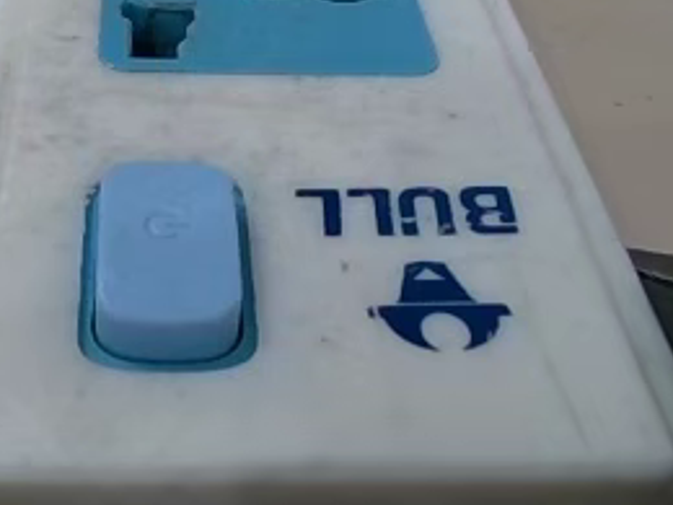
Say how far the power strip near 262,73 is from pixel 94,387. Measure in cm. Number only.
3.5
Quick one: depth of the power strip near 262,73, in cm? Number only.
8.8
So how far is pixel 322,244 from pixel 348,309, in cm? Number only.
0.6
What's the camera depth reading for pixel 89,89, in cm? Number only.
8.5
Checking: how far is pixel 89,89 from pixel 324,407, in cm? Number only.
3.6
